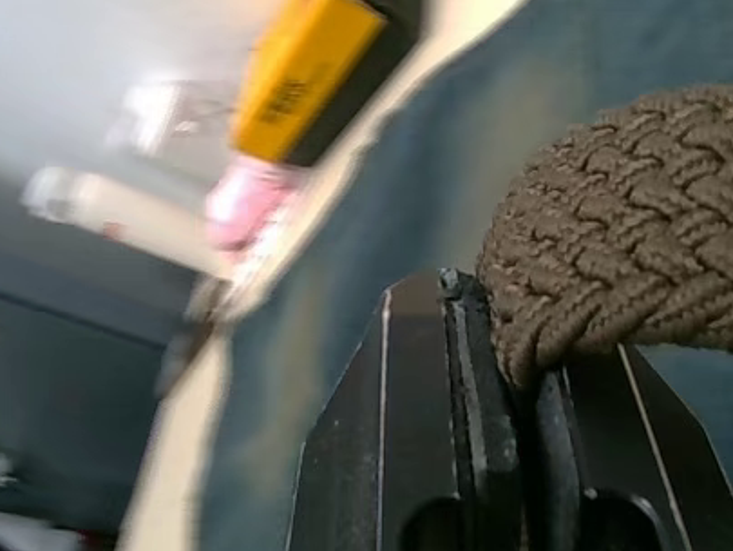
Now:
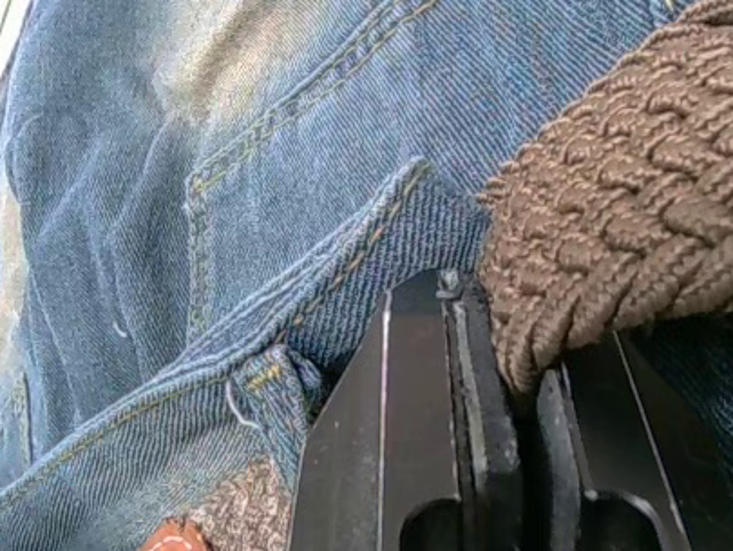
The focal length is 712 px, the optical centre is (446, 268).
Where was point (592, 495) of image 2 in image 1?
on the gripper
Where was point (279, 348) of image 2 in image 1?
out of view
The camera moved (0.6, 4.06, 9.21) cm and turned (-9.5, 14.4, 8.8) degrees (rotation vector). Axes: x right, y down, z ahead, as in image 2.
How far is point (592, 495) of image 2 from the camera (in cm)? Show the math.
Same point in image 1: it moves with the camera, so can't triangulate
Depth: about 5.8 cm
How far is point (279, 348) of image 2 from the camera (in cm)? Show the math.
Same point in image 1: out of view, so can't triangulate
Depth: about 10.9 cm
